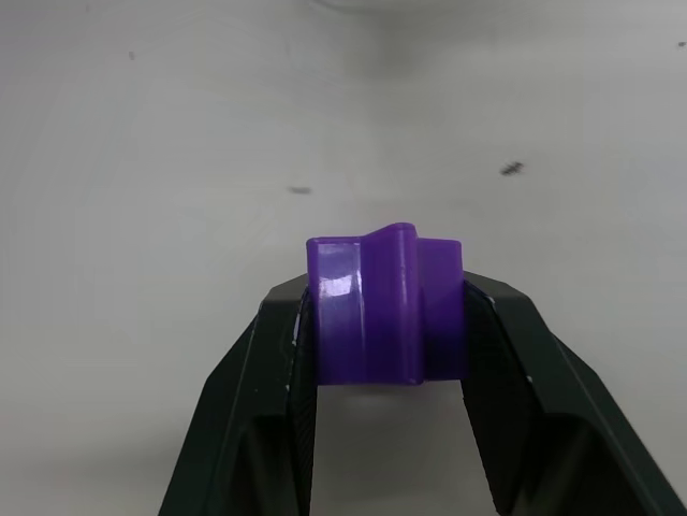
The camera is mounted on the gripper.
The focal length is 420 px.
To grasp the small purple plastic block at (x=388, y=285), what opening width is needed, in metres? 0.029
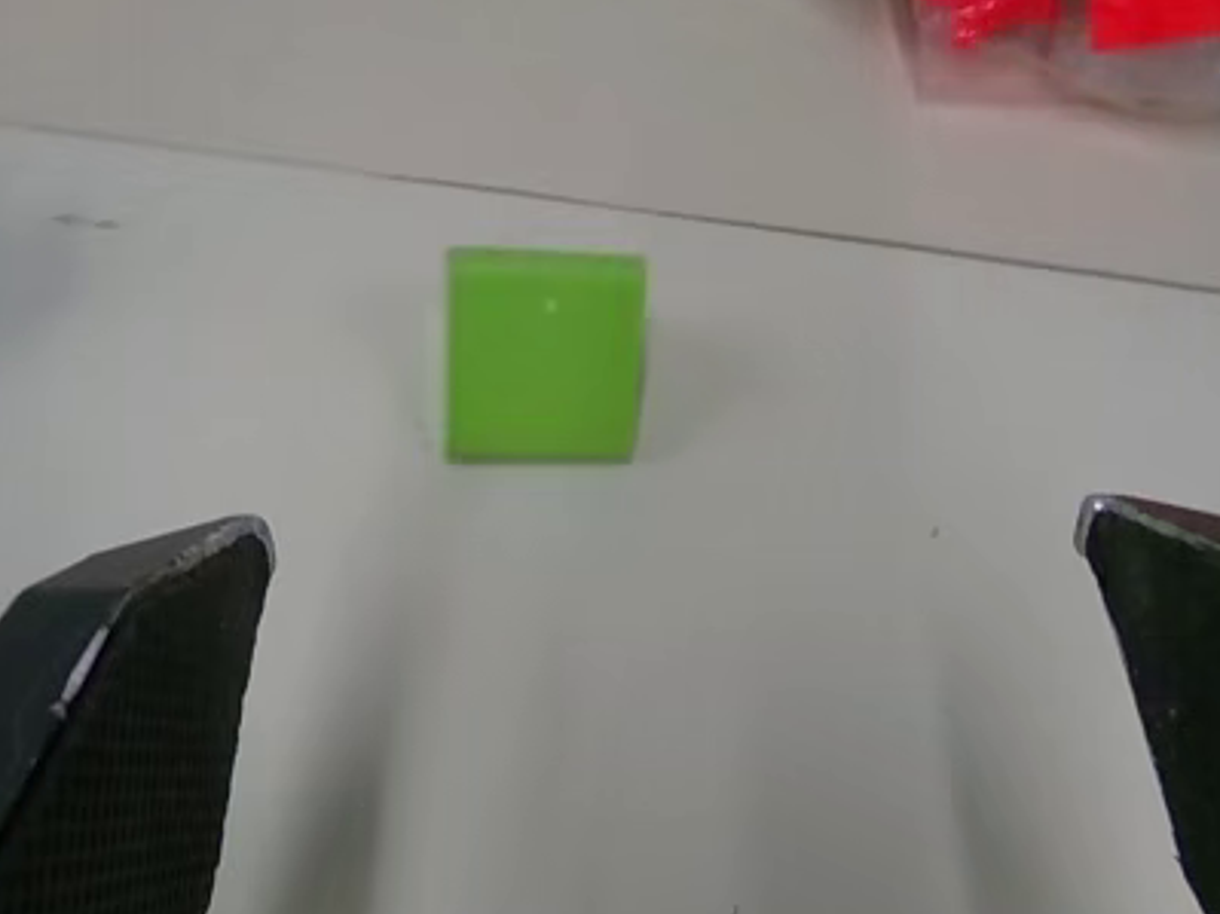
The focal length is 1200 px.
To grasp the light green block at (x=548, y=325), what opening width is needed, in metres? 0.029
